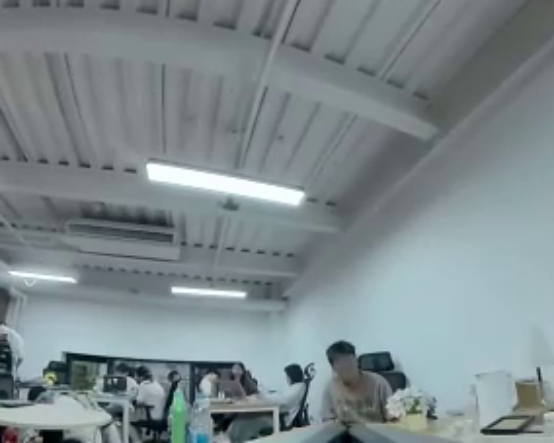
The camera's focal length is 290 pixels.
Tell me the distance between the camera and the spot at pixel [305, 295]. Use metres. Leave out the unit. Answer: 4.70
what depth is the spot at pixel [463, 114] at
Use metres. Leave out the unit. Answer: 1.88
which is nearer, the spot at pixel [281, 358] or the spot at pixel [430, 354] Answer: spot at pixel [430, 354]
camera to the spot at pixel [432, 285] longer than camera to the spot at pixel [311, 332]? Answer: nope
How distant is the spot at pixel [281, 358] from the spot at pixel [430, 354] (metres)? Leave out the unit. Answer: 3.80
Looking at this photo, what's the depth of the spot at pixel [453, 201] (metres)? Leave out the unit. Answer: 1.98
